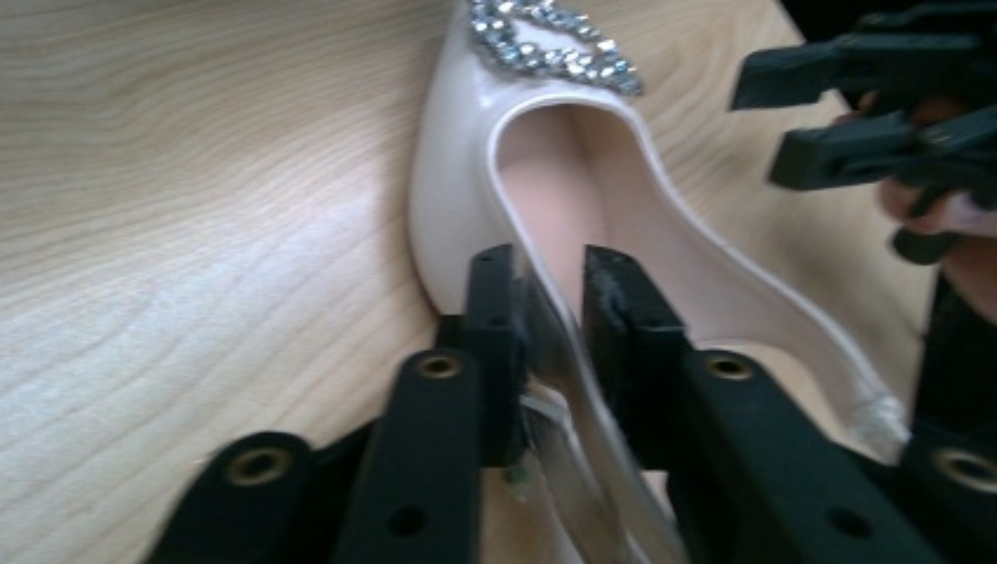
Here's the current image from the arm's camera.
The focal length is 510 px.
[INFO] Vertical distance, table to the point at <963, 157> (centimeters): 9.3
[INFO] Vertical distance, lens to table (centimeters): 13.0
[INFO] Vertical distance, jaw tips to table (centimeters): 4.7
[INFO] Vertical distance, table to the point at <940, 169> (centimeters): 8.7
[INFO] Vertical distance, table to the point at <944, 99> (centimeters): 8.8
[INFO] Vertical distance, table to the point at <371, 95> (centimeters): 0.0
